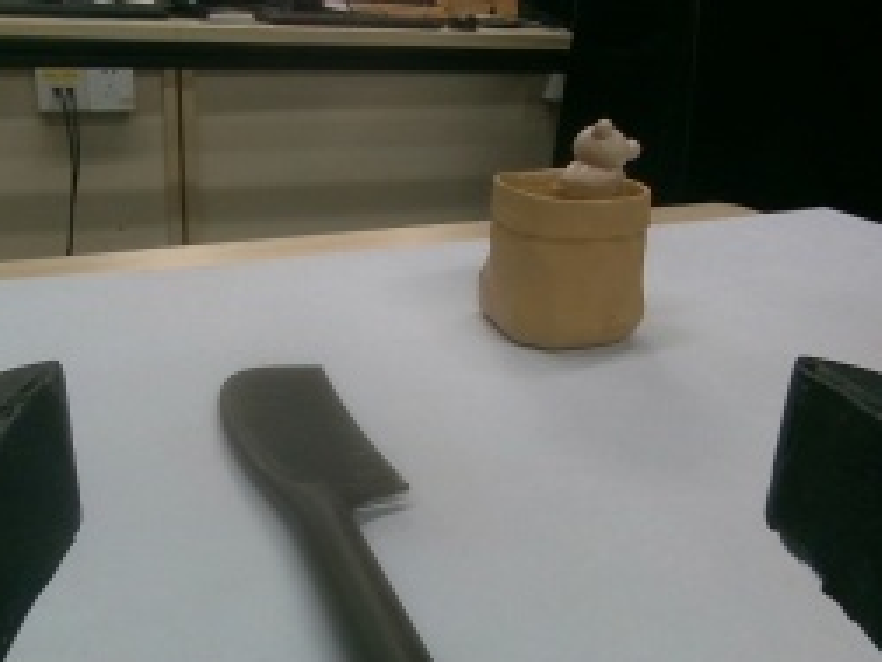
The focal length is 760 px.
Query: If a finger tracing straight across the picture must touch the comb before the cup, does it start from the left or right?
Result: left
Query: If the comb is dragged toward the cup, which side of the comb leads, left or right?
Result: right
